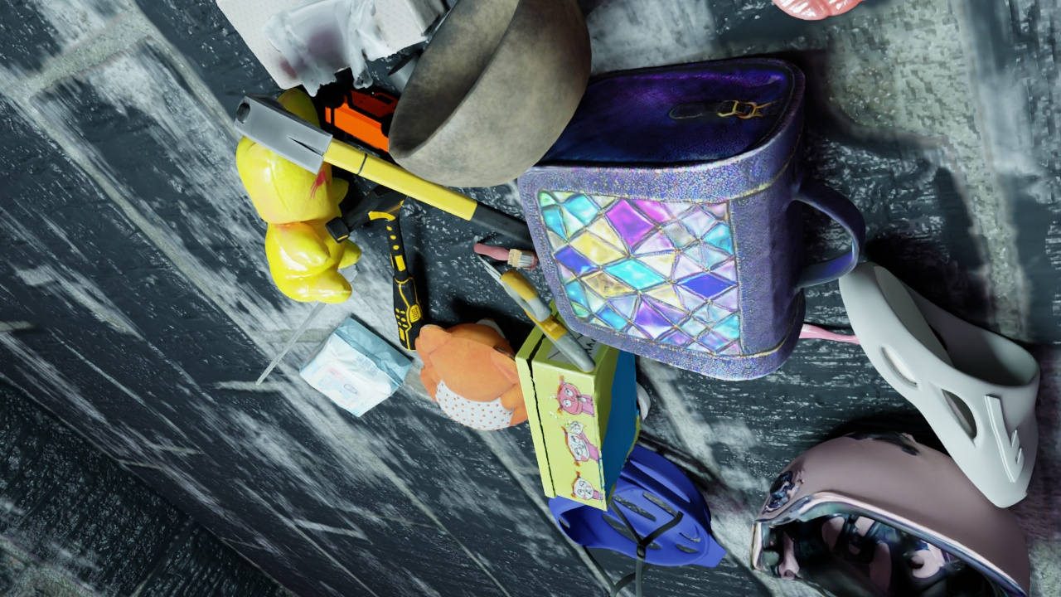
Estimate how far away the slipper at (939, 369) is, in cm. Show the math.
Edge pixels: (840, 278), (1026, 496)
Real size parallel to the image plane ~ 21.6 cm
Apparent size = sqrt((1026 - 840)**2 + (496 - 278)**2) = 287 px
Focal length ~ 760 px
Distance = focal length * real size / apparent size = 760 * 21.6 / 287 = 57.2 cm
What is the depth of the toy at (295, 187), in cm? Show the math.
Edge pixels: (280, 95), (345, 301)
Real size parallel to the image plane ~ 20.8 cm
Apparent size = sqrt((345 - 280)**2 + (301 - 95)**2) = 216 px
Distance = focal length * real size / apparent size = 760 * 20.8 / 216 = 73.2 cm
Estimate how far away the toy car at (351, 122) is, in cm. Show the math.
Edge pixels: (314, 98), (390, 124)
Real size parallel to the image plane ~ 7.1 cm
Apparent size = sqrt((390 - 314)**2 + (124 - 98)**2) = 80 px
Distance = focal length * real size / apparent size = 760 * 7.1 / 80 = 67.5 cm
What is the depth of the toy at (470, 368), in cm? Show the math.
Edge pixels: (420, 375), (518, 375)
Real size parallel to the image plane ~ 11.5 cm
Apparent size = 518 - 420 = 98 px
Distance = focal length * real size / apparent size = 760 * 11.5 / 98 = 89.2 cm
